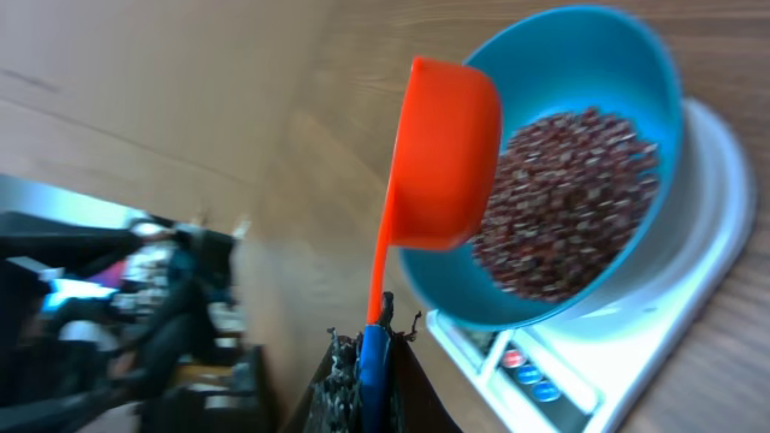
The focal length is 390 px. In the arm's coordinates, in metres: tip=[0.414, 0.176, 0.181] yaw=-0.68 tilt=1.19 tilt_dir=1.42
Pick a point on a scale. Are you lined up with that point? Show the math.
Scale: pixel (560, 372)
Going straight down, the gripper lands at: (671, 395)
Offset right in the image ≈ -0.047 m
Offset up in the image ≈ 0.013 m
Image right, in the arm's axes = (cos(yaw), sin(yaw)) = (cos(-0.68), sin(-0.68)) = (0.778, -0.629)
Image up, in the arm's axes = (-sin(yaw), cos(yaw)) = (0.629, 0.778)
Move = offset right × image right + offset up × image up = -0.047 × (0.778, -0.629) + 0.013 × (0.629, 0.778) = (-0.028, 0.040) m
Goal = tip + move = (0.414, 0.176) + (-0.028, 0.040) = (0.386, 0.216) m
Distance to move = √((-0.028)² + 0.040²) = 0.049 m
Lined up (within 0.02 m)? 0.049 ≥ 0.02, so no
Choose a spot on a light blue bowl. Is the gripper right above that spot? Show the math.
Light blue bowl: pixel (575, 59)
Going straight down, the gripper lands at: (671, 395)
Offset right in the image ≈ 0.029 m, ignoring height (the point only appears left of the landing spot because of the viewpoint)
Offset up in the image ≈ 0.166 m
Image right, in the arm's axes = (cos(yaw), sin(yaw)) = (cos(-0.68), sin(-0.68)) = (0.778, -0.629)
Image up, in the arm's axes = (-sin(yaw), cos(yaw)) = (0.629, 0.778)
Move = offset right × image right + offset up × image up = 0.029 × (0.778, -0.629) + 0.166 × (0.629, 0.778) = (0.127, 0.111) m
Goal = tip + move = (0.414, 0.176) + (0.127, 0.111) = (0.541, 0.287) m
Distance to move = √(0.127² + 0.111²) = 0.169 m
Lined up (within 0.02 m)? 0.169 ≥ 0.02, so no
